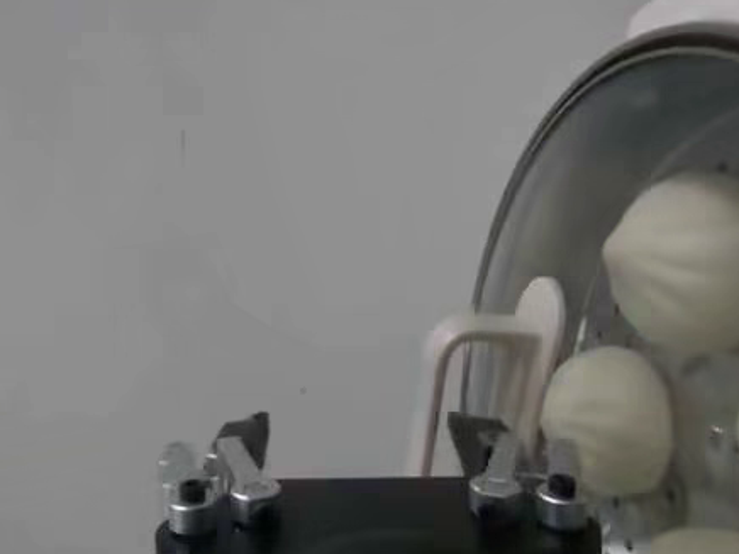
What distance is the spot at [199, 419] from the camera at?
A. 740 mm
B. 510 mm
B

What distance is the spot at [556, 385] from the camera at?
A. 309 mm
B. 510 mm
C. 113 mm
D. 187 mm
A

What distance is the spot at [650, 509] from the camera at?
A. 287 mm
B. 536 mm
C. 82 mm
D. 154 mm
A

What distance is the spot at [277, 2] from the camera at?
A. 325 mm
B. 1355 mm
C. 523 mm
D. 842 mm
C

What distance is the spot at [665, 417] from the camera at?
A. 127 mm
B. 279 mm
B

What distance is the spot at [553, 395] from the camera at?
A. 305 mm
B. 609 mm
A

